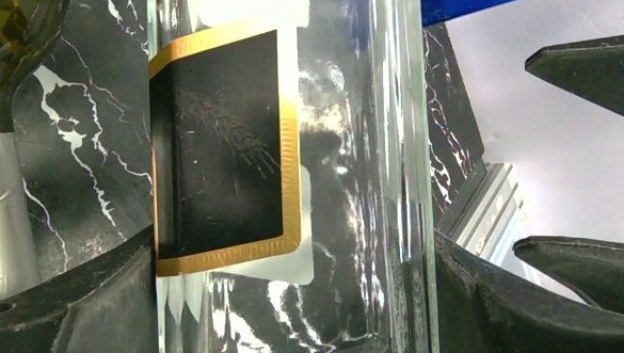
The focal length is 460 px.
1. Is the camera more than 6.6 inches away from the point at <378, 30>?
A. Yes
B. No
B
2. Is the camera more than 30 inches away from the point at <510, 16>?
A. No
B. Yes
A
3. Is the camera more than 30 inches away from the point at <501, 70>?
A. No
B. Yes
A
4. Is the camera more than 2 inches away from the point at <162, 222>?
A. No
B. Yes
B
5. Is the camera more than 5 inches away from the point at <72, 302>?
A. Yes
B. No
B
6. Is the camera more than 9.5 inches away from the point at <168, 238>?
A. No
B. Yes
A
